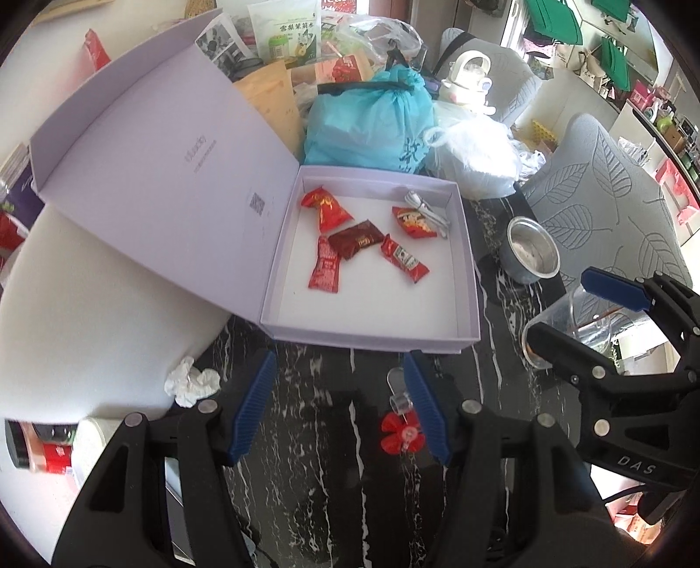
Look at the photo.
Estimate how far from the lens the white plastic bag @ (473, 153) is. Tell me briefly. The white plastic bag @ (473, 153) has a depth from the camera of 31 centimeters.
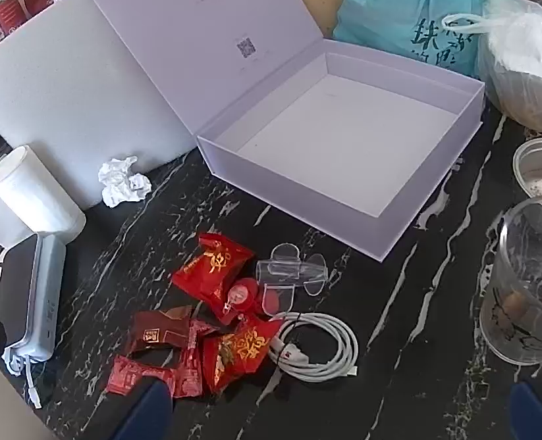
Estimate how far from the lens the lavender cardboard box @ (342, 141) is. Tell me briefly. The lavender cardboard box @ (342, 141) has a depth from the camera of 44 centimeters.
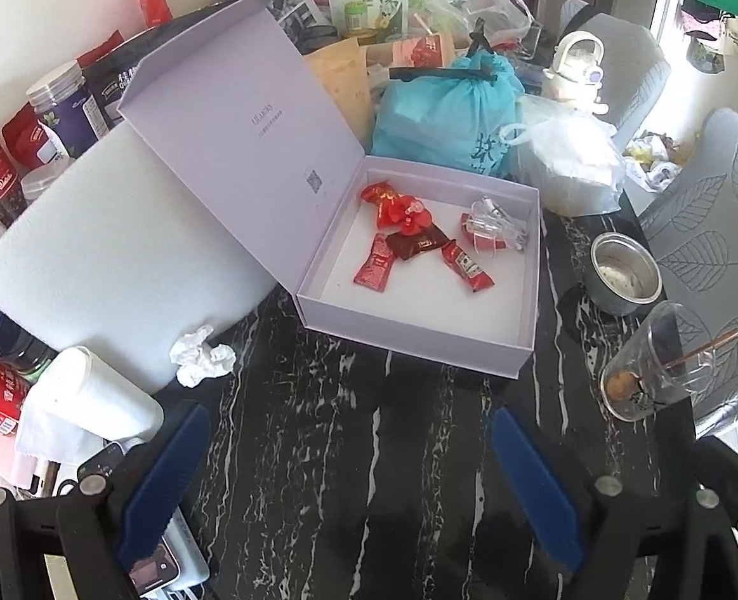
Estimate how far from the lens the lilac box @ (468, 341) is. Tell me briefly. The lilac box @ (468, 341) has a depth from the camera of 33 centimeters.
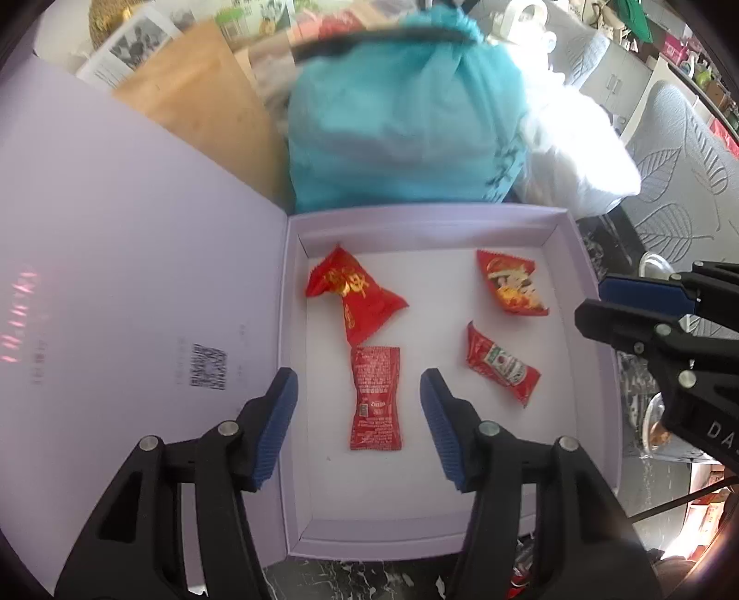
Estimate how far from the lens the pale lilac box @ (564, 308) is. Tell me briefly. The pale lilac box @ (564, 308) has a depth from the camera of 20 centimeters.
